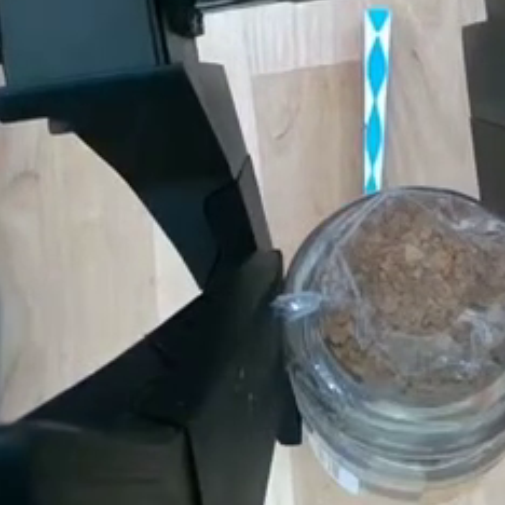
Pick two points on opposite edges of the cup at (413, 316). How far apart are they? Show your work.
Real span ≈ 4.3 cm
Endpoints: (373, 194), (468, 478)
Span in the image = √((468 − 373)² + (478 − 194)²) = 299 px
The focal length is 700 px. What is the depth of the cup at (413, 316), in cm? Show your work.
Distance = focal length × real span ÷ span in the image = 700 × 4.3 ÷ 299 = 10.1 cm
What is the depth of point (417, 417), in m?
0.10
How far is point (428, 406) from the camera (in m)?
0.10
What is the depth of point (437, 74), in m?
0.30
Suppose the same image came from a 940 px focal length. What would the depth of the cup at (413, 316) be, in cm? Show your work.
Distance = focal length × real span ÷ span in the image = 940 × 4.3 ÷ 299 = 13.5 cm
